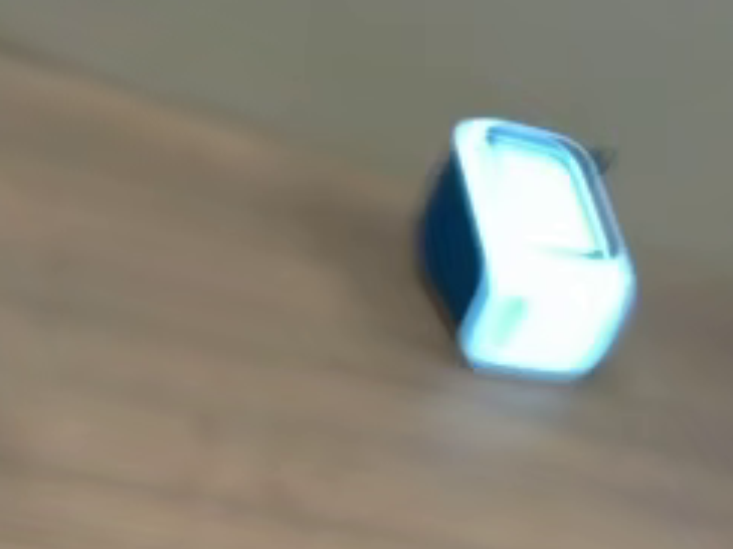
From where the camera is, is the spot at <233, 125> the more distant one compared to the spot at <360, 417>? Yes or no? yes
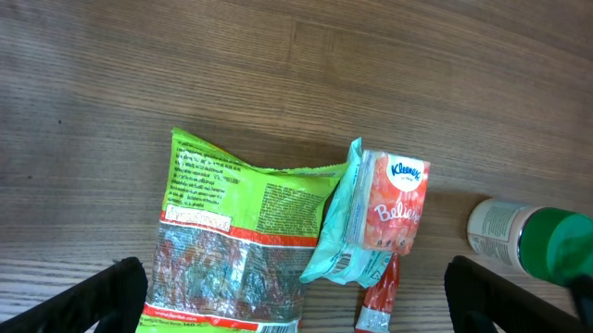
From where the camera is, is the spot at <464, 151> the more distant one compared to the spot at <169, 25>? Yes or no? yes
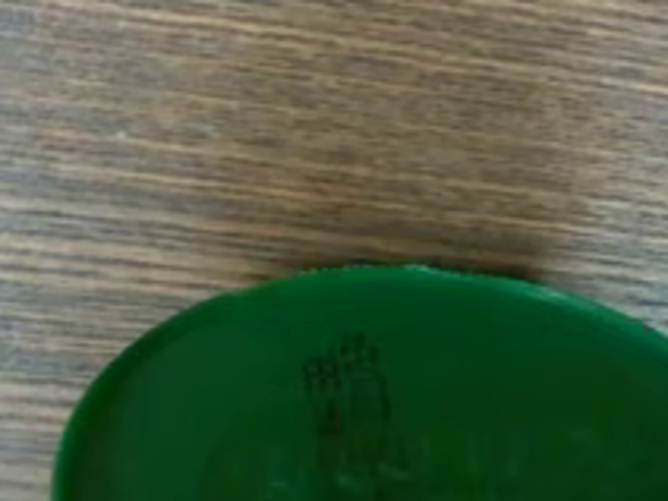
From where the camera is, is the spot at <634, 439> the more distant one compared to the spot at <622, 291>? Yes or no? no
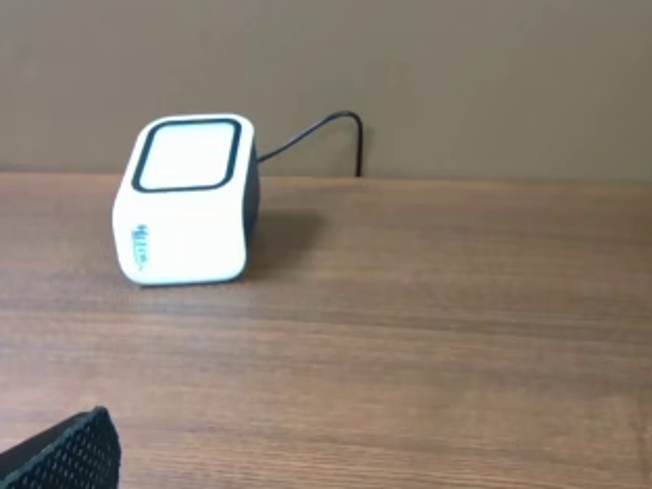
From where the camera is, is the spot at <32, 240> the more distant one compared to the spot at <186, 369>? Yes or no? yes
